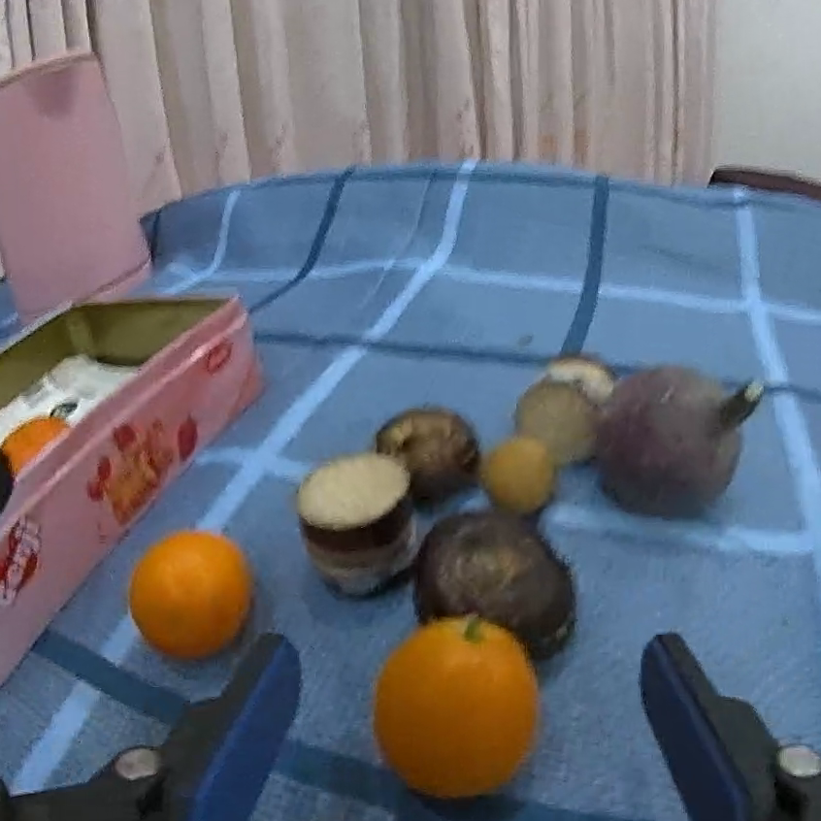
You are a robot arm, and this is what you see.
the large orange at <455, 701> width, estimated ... 3 cm
